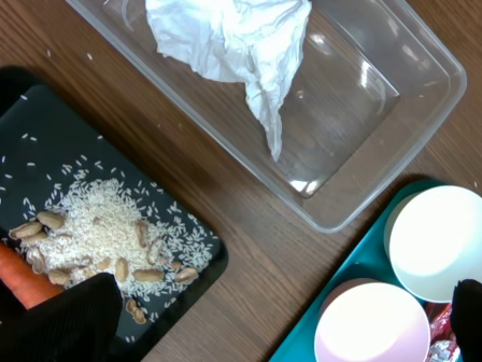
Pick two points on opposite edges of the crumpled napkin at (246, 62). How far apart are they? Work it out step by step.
Physical span ≈ 13.5 cm
Opposite edges: (158, 47), (296, 72)
Span in pixels = √((296 - 158)² + (72 - 47)²) = 140 px
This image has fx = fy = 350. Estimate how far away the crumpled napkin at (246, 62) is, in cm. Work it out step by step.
Depth = focal length · physical span / span in pixels = 350 · 13.5 / 140 = 33.8 cm
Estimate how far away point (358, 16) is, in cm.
33.5
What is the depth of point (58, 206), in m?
0.344
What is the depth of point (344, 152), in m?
0.383
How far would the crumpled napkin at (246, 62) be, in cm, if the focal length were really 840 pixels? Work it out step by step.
Depth = focal length · physical span / span in pixels = 840 · 13.5 / 140 = 81.0 cm
